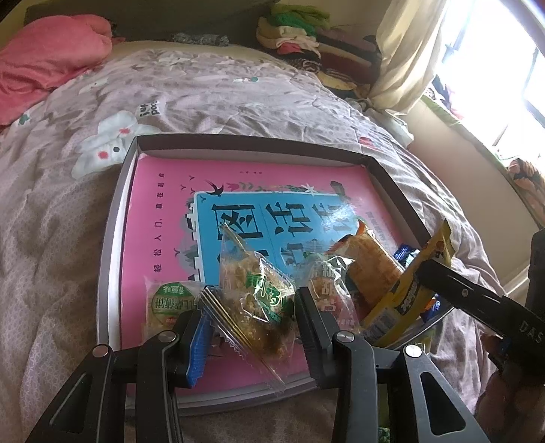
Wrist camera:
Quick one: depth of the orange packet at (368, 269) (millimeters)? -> 169mm
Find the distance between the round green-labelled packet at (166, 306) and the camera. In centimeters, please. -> 10.6cm
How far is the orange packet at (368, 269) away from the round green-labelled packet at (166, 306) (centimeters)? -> 14.6cm
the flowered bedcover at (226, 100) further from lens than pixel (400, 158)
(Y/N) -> N
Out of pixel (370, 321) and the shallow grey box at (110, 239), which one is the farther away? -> pixel (370, 321)
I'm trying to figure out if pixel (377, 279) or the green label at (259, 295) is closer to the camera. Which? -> the green label at (259, 295)
